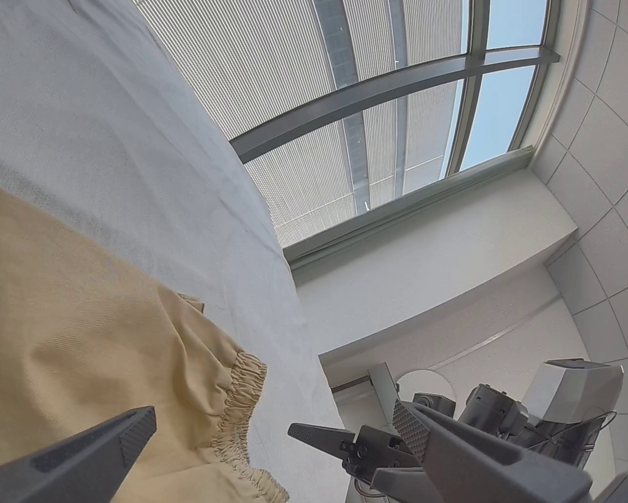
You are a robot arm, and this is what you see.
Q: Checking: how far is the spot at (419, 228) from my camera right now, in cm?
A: 209.4 cm from the camera.
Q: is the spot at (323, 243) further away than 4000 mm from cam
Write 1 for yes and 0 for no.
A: 0
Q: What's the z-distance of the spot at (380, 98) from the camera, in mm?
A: It's about 1293 mm away.
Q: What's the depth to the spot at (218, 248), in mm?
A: It's about 423 mm away.
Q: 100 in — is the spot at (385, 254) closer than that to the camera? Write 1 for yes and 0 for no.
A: 1
